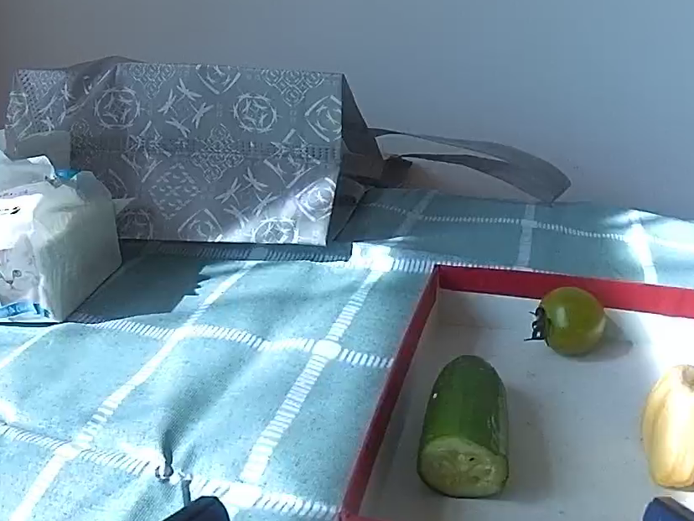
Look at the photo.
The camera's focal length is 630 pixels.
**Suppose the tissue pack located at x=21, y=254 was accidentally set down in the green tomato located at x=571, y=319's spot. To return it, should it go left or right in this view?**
left

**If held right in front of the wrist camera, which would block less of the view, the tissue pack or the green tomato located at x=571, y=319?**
the green tomato

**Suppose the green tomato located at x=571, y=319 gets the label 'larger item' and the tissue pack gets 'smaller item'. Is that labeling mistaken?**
yes

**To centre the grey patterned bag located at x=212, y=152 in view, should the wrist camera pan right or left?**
left

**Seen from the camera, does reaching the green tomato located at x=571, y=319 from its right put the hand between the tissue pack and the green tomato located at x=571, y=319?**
no

